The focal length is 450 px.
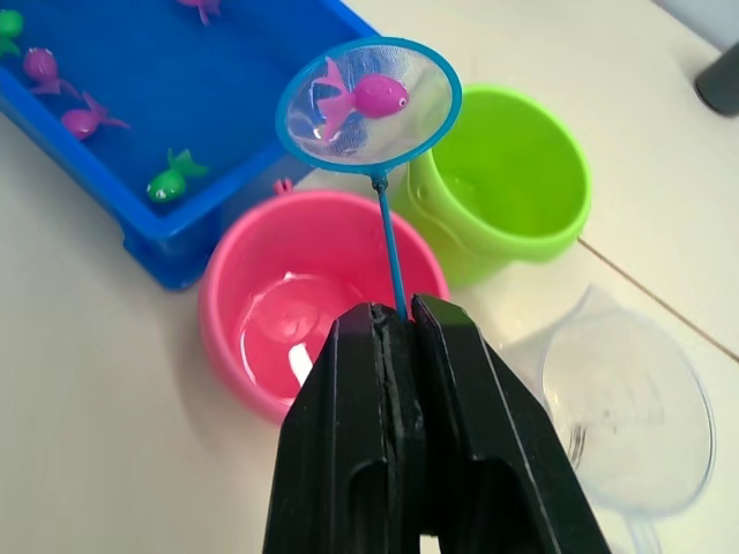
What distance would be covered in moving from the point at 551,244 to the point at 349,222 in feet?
0.34

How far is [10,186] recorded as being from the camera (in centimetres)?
24.8

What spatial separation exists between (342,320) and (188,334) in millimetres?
180

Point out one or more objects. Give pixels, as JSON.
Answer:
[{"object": "net", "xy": [370, 105]}]

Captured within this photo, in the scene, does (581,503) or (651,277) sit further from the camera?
(651,277)

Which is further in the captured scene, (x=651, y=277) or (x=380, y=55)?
(x=651, y=277)

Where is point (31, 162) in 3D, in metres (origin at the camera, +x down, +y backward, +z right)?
(-0.063, -0.254, -0.194)

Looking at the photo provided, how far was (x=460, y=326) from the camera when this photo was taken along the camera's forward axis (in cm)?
7.4

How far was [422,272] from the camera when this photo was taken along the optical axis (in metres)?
0.22

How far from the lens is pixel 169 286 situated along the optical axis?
239 millimetres

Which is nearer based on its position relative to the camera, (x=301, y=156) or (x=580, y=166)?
(x=301, y=156)

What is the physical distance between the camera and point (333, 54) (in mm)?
185

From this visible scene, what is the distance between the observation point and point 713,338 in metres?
0.34

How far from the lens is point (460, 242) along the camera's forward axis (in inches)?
9.24

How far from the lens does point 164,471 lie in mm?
215

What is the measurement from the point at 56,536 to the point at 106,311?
4.15 inches

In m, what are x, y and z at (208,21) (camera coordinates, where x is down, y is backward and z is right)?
(-0.177, -0.314, -0.114)

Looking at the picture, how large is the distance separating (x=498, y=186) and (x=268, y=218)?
0.16m
